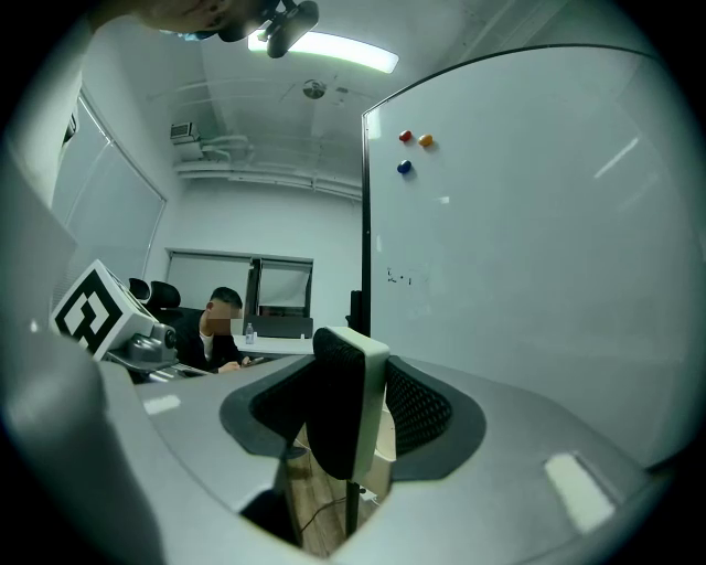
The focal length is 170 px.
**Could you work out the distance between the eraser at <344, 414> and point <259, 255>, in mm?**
2323 mm

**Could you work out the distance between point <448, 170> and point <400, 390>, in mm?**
310 mm

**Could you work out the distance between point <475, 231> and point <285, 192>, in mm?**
2574 mm

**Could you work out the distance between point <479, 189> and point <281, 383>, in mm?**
305 mm

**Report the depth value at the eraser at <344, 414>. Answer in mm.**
83 mm

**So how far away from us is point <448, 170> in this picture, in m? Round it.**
0.23 m

